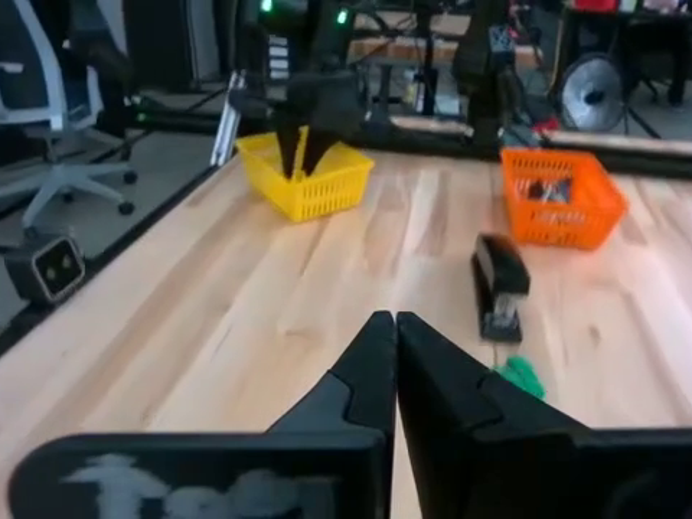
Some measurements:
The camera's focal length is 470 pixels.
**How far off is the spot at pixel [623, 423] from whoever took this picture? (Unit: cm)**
30.6

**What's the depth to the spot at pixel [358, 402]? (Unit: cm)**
6.5

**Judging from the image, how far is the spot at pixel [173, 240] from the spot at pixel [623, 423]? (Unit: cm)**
43.4

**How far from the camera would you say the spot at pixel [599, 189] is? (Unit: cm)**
51.8

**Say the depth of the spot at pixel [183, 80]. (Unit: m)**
3.742

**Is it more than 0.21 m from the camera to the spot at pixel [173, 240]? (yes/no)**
yes

